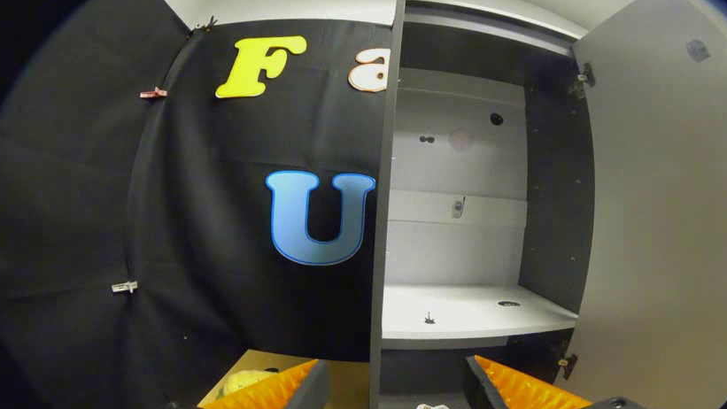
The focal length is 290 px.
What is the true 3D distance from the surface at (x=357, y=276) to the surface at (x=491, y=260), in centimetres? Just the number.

38

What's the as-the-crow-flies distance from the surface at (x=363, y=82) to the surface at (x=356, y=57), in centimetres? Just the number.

13

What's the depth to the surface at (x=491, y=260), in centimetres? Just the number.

64

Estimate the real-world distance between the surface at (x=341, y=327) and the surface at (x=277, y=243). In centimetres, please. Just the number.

34

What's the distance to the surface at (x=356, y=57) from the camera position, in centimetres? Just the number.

87

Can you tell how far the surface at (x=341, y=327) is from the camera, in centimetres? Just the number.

79

